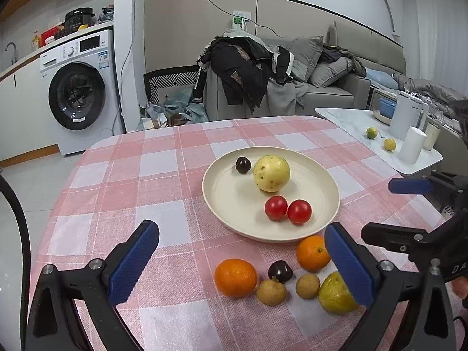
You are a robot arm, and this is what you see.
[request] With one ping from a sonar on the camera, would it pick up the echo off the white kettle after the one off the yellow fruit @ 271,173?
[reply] Yes
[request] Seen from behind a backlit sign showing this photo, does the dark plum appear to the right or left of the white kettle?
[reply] Right
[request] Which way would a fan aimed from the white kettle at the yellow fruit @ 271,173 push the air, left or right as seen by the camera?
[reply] Left
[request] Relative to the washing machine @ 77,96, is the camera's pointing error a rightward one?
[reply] Yes
